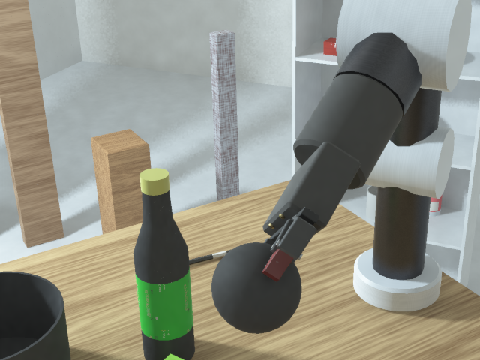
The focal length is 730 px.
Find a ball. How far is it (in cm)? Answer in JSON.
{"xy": [254, 289], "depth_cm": 50.9}
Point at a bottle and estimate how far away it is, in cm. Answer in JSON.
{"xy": [163, 274], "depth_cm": 78.0}
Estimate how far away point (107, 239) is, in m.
1.096
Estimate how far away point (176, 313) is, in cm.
80.6
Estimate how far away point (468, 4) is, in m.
0.612
